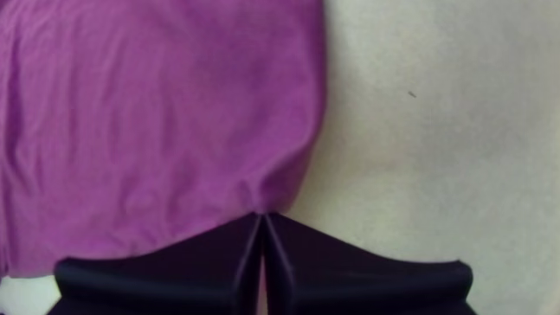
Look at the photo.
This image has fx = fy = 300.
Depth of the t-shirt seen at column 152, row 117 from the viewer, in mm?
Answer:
That's 141 millimetres.
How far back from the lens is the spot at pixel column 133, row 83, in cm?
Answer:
14.1 centimetres from the camera.
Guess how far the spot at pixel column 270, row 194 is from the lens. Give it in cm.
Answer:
Roughly 12.8 centimetres.
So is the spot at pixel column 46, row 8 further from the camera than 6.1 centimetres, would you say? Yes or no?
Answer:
Yes
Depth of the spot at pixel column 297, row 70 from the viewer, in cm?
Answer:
Maybe 12.2 centimetres.
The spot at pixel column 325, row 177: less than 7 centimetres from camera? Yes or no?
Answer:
No
